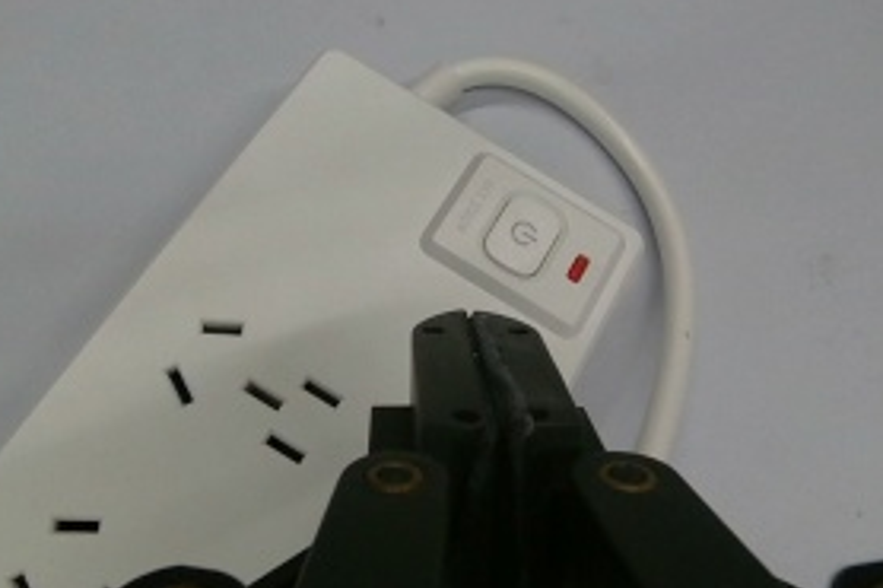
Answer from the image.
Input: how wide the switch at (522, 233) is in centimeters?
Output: 1.2cm
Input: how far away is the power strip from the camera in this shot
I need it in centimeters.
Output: 14.5cm
